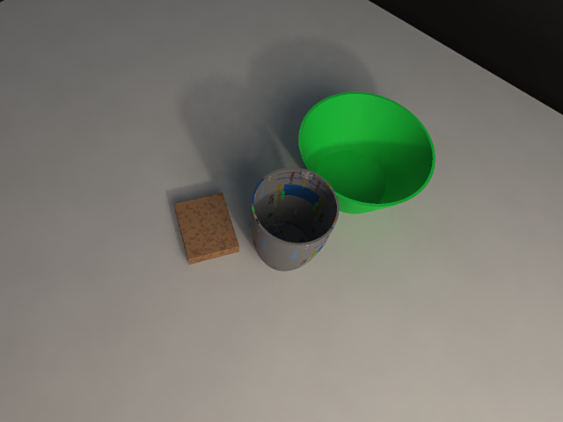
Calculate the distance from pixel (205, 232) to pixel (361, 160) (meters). 0.21
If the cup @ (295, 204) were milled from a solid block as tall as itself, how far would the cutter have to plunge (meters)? 0.09
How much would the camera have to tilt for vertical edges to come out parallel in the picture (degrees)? 61
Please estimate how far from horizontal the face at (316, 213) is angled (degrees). 84
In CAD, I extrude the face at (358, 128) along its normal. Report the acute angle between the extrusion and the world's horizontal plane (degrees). 23
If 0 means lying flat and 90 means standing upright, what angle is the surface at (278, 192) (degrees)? 86
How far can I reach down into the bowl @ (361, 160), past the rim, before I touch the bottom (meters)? 0.07
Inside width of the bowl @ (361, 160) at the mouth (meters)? 0.14
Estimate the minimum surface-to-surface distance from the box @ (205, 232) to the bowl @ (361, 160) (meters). 0.09
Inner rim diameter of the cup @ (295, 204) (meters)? 0.07
